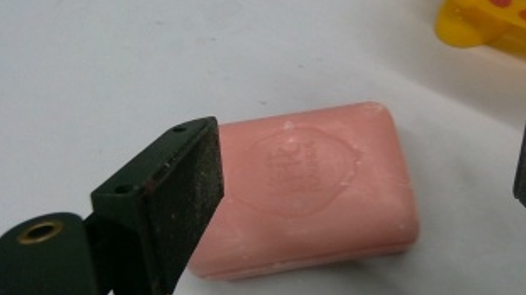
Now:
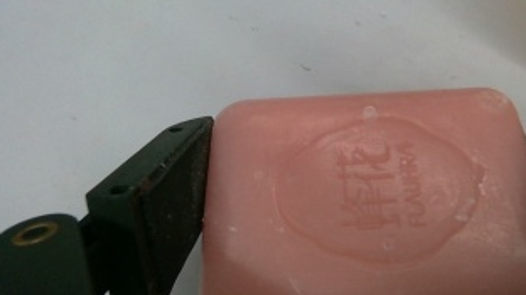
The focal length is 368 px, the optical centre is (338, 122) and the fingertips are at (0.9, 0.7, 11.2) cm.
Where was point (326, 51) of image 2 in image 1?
[277, 89]
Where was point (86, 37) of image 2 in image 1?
[107, 95]
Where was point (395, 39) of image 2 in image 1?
[327, 75]
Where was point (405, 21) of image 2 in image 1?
[335, 61]
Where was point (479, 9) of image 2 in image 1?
[392, 47]
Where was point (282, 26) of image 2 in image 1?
[245, 74]
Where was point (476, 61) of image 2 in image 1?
[387, 84]
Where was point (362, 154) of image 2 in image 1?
[282, 151]
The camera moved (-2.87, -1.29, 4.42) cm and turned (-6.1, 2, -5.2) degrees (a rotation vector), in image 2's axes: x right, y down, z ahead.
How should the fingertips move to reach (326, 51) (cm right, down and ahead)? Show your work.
Match in image 1: (277, 89)
Lens distortion: small
Without the rotation = (277, 89) rotated by (6.1, -2, 5.2) degrees = (268, 43)
Disparity in x = 268 - 326 = -58 px
Pixels from centre = 268 - 338 = -70 px
Depth = (focal length * move right - pixels from centre * move ahead) / disparity = (368 * (-2.87) - (-70) * 4.42) / (-58) = (-1056.16 - (-309.4)) / (-58) = -746.76 / (-58) = 12.9 cm
Right of the camera = (x - centre x) * depth / focal length = (326 - 338) * 12.9 / 368 = -0.4 cm
Down from the camera = (y - centre y) * depth / focal length = (51 - 122) * 12.9 / 368 = -2.5 cm
From the fingertips = (right, down, depth) - fingertips = (-0.4, -2.5, 12.9) - (0.9, 0.7, 11.2) = (-1.3, -3.2, 1.7) cm
Between the fingers? no
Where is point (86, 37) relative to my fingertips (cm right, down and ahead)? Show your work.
Match in image 1: (107, 95)
Lens distortion: small
Without the rotation = (107, 95) rotated by (6.1, -2, 5.2) degrees = (90, 32)
Disparity in y = 32 - 37 = -5 px, too small to triangulate
Estimated depth ≈ 12.9 cm
Right of the camera = (x - centre x) * depth / focal length = (86 - 338) * 12.9 / 368 = -8.8 cm
Down from the camera = (y - centre y) * depth / focal length = (37 - 122) * 12.9 / 368 = -3.0 cm
From the fingertips = (right, down, depth) - fingertips = (-8.8, -3.0, 12.9) - (0.9, 0.7, 11.2) = (-9.7, -3.7, 1.7) cm
Between the fingers? no
